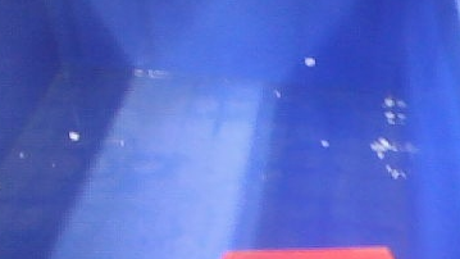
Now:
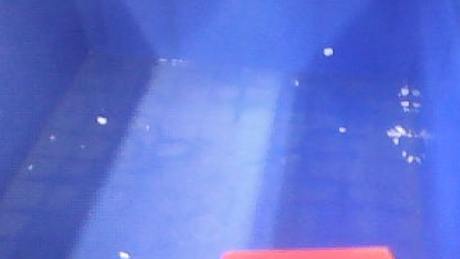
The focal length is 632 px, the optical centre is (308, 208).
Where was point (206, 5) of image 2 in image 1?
[183, 15]
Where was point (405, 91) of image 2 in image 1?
[389, 102]
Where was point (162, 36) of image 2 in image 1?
[137, 47]
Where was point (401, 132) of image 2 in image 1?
[386, 146]
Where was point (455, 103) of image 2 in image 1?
[440, 119]
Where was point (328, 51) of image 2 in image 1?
[310, 62]
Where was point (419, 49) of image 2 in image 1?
[404, 58]
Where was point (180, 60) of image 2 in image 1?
[156, 72]
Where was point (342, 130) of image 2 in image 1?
[325, 144]
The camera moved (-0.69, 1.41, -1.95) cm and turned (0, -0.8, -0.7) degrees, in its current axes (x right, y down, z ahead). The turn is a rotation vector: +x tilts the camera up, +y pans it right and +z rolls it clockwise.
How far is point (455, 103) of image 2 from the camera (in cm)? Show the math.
In image 1: (440, 119)
Lens distortion: small
Without the rotation = (440, 119) rotated by (0, 0.8, 0.7) degrees = (450, 120)
Shift in y = 120 - 103 = 17 px
Pixels from centre = 120 - 208 = -88 px
Depth = (focal length × move down - pixels from centre × move ahead) / shift = (632 × 1.41 - (-88) × (-1.95)) / 17 = (891.12 - 171.6) / 17 = 719.52 / 17 = 42.3 cm
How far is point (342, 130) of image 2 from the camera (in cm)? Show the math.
In image 1: (325, 144)
Lens distortion: small
Without the rotation = (325, 144) rotated by (0, 0.8, 0.7) degrees = (335, 144)
Shift in y = 144 - 130 = 14 px
Pixels from centre = 144 - 208 = -64 px
Depth = (focal length × move down - pixels from centre × move ahead) / shift = (632 × 1.41 - (-64) × (-1.95)) / 14 = (891.12 - 124.8) / 14 = 766.32 / 14 = 54.7 cm
